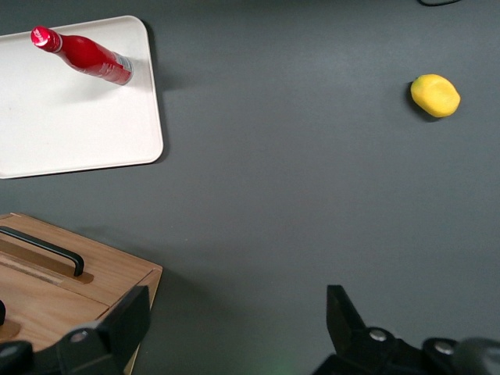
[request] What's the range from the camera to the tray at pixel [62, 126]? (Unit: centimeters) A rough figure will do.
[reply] 58 centimeters.
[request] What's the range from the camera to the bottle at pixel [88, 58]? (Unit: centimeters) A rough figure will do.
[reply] 43 centimeters.
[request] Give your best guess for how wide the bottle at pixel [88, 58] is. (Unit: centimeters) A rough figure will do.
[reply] 5 centimeters.
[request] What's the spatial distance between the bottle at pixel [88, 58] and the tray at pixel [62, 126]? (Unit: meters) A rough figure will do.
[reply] 0.21 meters.
